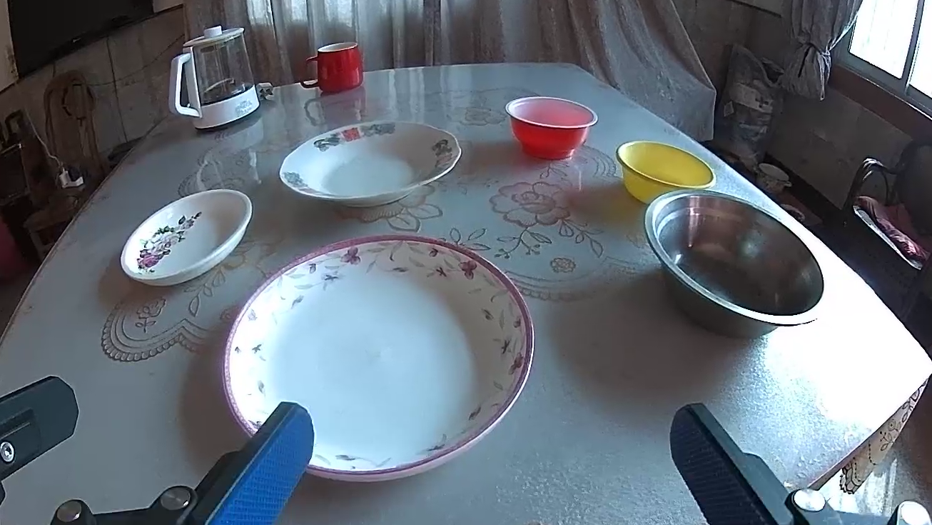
In image coordinates, must the metal bowl at pixel [743, 275] move up or down to reach the red bowl at pixel [549, 126]? Answer: up
From the camera's view, to reach the red bowl at pixel [549, 126], which way must the metal bowl at pixel [743, 275] travel horizontally? Answer: left
In this wrist photo, which way must the yellow bowl at pixel [684, 168] be shifted sideways to sit at the horizontal centre? Answer: left
Which way, left or right, should the white bowl at pixel [367, 162] be dragged across the image to reach the yellow bowl at pixel [684, 168]? Answer: right
Using the red mug at pixel [340, 62] as the anchor, say whether the red bowl at pixel [549, 126] is right or left of it in the image. Answer: right
quick one: in the image, would the yellow bowl at pixel [684, 168] go down or up to get to the red mug at pixel [340, 62]? Answer: up
If the robot picked up the red mug at pixel [340, 62], which way would it have to carry it in the image to reach the white bowl at pixel [367, 162], down or up? Answer: down
Using the red mug at pixel [340, 62] as the baseline, is the red bowl at pixel [549, 126] closer to the camera or farther from it? Answer: closer
